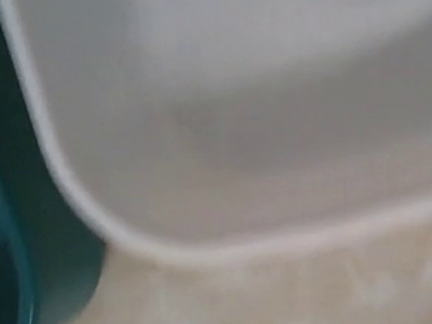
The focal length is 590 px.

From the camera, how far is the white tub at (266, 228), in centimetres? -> 17.3
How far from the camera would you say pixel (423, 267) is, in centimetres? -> 21.1
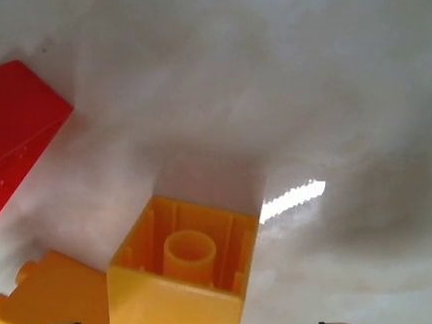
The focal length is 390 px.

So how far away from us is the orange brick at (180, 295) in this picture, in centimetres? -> 8.5
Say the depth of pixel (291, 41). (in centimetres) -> 8.7
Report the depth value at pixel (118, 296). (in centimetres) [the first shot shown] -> 26.2
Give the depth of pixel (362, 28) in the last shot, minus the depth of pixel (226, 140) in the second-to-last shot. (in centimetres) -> -15.1
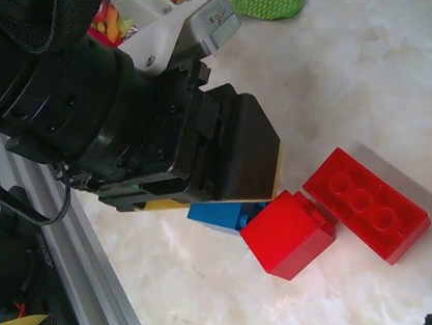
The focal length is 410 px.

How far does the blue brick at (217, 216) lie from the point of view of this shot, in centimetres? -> 25.0
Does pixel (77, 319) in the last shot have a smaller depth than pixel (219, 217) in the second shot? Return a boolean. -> False
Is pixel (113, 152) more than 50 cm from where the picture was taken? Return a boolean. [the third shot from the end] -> False
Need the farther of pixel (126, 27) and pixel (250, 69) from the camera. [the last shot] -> pixel (126, 27)
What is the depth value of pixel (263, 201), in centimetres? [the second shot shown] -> 10.6
